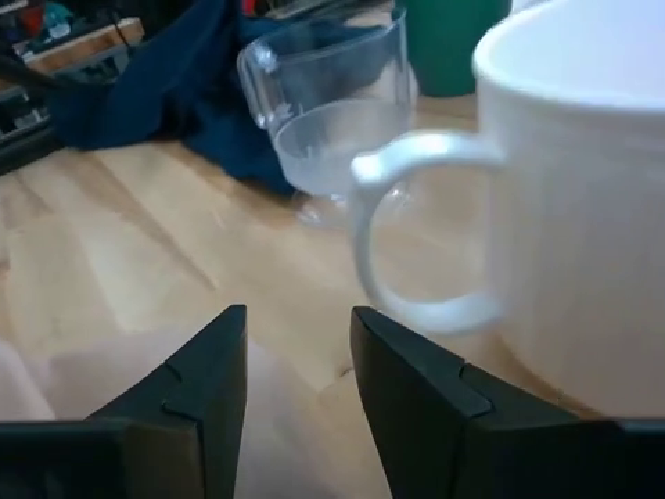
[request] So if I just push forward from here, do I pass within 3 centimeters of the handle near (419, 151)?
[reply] no
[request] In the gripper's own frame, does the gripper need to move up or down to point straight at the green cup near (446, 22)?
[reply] up
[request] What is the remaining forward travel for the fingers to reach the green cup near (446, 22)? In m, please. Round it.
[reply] 0.21 meters
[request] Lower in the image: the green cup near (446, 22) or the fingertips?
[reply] the fingertips
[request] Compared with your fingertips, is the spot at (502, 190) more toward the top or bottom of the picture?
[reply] top
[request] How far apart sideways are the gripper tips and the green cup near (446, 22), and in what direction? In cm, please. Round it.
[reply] right by 10 centimeters
